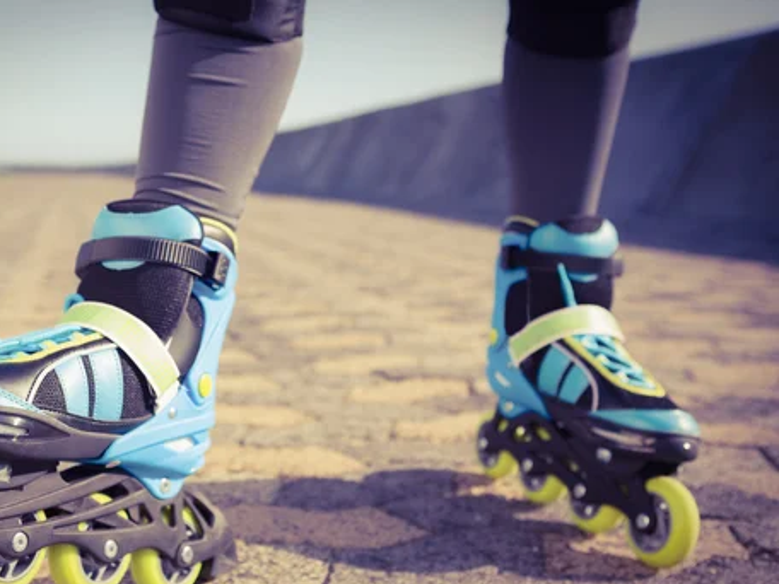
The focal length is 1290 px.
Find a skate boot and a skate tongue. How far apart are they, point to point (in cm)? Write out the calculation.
Skate boot: at (62, 436), depth ≈ 82.9 cm
Skate tongue: at (146, 224), depth ≈ 91.1 cm
Offset in the image plane ≈ 15.1 cm
Depth offset = 91.1 - 82.9 = 8.2 cm
Distance = √(offset in the image plane² + depth offset²) = √(15.1² + 8.2²) = 17.2 cm
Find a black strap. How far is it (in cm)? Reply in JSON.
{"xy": [156, 255], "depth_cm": 89.9}
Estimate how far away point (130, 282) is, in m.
0.91
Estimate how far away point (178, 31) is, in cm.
92.1
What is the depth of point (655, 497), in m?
0.99
